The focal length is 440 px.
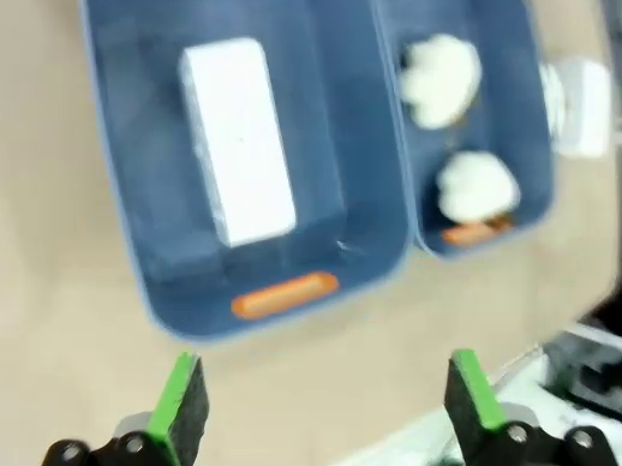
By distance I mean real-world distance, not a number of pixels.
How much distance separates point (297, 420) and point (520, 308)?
34.6 centimetres

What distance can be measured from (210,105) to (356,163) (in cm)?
14.6

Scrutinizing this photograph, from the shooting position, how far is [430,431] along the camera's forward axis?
0.710 meters

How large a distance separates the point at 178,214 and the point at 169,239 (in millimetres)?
21

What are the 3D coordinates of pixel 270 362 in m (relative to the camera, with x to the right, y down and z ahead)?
(-0.037, 0.118, 0.387)

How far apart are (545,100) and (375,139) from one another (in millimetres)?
207

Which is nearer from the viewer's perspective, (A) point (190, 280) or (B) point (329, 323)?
(A) point (190, 280)

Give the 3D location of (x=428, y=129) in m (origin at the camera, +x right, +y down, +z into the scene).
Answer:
(0.120, -0.107, 0.428)

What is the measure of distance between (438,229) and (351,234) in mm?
106

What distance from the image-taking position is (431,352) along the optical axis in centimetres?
47.8

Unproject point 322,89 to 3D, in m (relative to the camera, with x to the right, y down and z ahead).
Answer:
(0.010, -0.126, 0.368)

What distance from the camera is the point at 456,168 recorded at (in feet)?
1.316

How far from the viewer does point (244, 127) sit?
267 mm

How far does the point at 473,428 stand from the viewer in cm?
10.2

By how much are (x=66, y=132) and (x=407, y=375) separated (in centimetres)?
41.8

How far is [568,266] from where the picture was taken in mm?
600

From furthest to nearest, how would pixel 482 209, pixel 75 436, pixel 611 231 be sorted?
1. pixel 611 231
2. pixel 482 209
3. pixel 75 436

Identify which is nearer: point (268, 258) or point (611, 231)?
point (268, 258)

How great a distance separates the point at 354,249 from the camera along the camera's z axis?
369 millimetres

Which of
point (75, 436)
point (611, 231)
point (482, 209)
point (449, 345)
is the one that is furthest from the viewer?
point (611, 231)

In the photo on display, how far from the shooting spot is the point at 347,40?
0.323 metres

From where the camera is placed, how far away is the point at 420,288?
0.458m

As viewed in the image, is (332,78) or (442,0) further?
(442,0)
